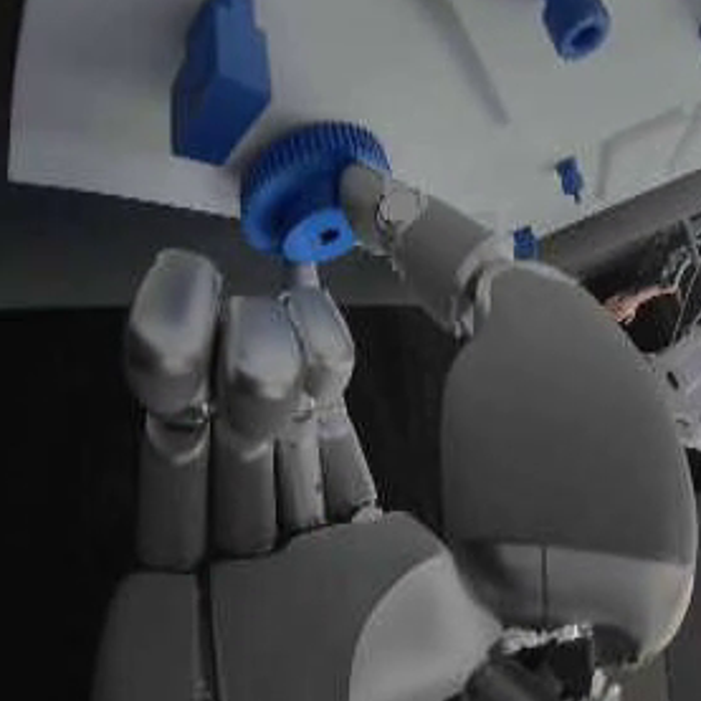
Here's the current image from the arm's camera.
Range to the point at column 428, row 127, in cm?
Around 11.7 centimetres
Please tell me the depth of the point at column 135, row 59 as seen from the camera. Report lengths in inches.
Around 2.4 inches
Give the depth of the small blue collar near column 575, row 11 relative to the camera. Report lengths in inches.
Around 1.7 inches
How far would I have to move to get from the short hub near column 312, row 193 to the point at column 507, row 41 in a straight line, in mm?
Around 74 millimetres
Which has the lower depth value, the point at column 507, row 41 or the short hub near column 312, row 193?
The point at column 507, row 41
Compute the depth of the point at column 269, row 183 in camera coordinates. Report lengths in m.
Around 0.110 metres
